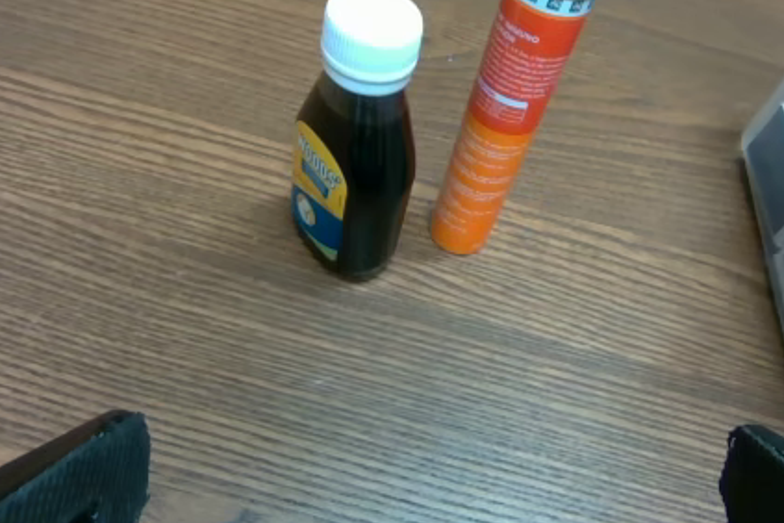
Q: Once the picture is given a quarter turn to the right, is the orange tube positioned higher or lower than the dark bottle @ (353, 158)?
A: Lower
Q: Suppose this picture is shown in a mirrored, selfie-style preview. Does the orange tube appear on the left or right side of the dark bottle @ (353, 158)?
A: Left
